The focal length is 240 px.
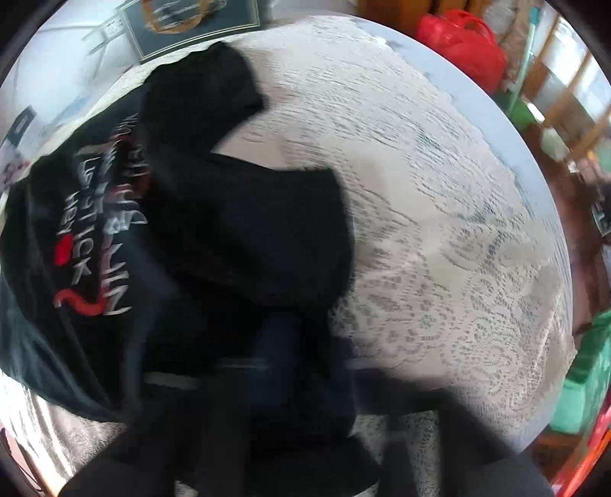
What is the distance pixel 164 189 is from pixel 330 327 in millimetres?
151

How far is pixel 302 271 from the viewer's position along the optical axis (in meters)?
0.128

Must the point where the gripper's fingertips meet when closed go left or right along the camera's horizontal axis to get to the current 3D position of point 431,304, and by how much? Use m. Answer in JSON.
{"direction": "right", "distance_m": 0.077}

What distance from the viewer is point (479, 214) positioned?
143 mm

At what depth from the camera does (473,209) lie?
5.67 inches

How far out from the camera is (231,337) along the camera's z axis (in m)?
0.121

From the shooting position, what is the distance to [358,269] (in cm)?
13.4

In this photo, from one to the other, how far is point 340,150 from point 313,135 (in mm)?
26

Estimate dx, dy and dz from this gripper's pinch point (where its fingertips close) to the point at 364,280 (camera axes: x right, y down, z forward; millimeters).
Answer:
(34, -24, 3)

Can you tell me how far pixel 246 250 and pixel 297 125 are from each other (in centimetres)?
11.5

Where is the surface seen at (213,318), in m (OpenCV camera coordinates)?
(-0.051, 0.034, 0.123)

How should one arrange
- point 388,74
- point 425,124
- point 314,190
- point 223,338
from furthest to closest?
point 388,74 → point 425,124 → point 314,190 → point 223,338

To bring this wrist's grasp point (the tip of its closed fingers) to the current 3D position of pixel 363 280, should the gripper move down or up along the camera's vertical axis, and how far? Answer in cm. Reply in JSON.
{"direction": "up", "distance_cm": 2.4}

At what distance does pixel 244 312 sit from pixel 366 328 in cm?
6.8

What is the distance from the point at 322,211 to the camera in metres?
0.139

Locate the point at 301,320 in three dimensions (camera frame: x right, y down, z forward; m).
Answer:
(-0.001, 0.034, 0.123)

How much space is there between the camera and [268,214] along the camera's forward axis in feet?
0.445

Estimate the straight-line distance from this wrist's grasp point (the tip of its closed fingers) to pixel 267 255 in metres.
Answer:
0.044

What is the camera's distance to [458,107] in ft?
0.602

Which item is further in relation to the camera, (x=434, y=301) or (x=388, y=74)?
(x=388, y=74)

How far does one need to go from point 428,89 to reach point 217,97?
233 mm

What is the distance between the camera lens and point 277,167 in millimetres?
158

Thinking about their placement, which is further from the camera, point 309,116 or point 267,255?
point 309,116

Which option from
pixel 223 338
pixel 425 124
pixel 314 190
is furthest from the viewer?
pixel 425 124

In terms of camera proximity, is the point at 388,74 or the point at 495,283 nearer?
the point at 495,283

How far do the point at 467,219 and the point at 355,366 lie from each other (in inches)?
5.13

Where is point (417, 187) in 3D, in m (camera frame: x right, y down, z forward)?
(0.082, -0.051, 0.150)
